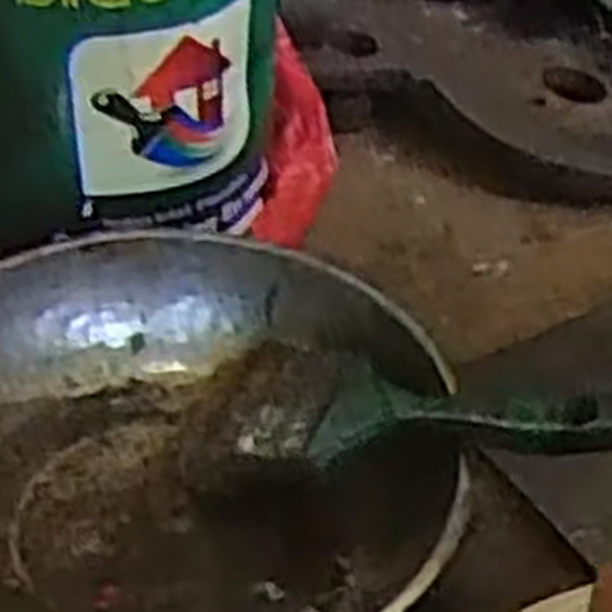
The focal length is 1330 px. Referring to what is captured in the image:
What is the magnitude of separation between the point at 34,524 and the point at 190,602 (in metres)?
0.080

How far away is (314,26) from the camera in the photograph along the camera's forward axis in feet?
2.538

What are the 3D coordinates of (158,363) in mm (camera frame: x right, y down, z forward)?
(-68, 27, 623)

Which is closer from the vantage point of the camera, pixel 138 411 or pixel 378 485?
pixel 378 485

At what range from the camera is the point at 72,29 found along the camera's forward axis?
1.909ft

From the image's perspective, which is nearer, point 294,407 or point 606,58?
point 294,407

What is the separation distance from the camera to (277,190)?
0.720 m

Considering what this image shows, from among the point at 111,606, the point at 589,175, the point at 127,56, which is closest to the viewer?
the point at 111,606

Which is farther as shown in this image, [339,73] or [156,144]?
[339,73]

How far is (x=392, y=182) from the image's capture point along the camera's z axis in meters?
0.769

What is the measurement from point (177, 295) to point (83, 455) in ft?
0.288

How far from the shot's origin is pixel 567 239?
0.721m

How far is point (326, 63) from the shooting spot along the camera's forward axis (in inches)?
30.44

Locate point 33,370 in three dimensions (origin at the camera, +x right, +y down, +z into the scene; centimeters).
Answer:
(-12.4, 2.9, 61.3)

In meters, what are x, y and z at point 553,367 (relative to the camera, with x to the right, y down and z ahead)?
(0.118, 0.029, 0.624)

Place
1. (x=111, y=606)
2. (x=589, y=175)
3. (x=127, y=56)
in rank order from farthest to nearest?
1. (x=589, y=175)
2. (x=127, y=56)
3. (x=111, y=606)

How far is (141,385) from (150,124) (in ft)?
0.395

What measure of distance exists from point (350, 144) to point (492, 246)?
11.2 centimetres

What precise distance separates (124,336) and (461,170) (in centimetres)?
24.4

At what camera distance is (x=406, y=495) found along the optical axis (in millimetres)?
524

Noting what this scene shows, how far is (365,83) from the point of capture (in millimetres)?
791

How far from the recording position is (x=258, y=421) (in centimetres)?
56.0

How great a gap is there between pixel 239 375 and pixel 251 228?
14.2cm
